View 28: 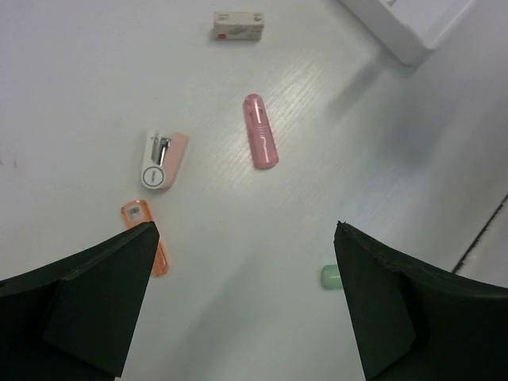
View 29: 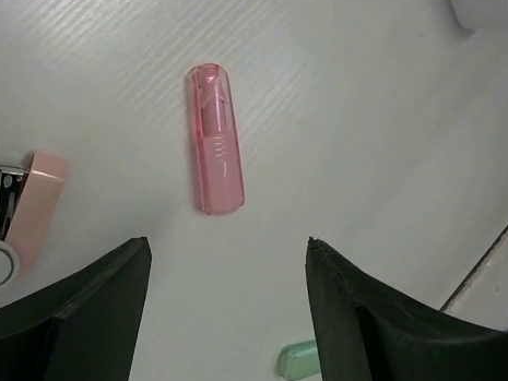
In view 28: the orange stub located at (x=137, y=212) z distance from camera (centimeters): 32.6
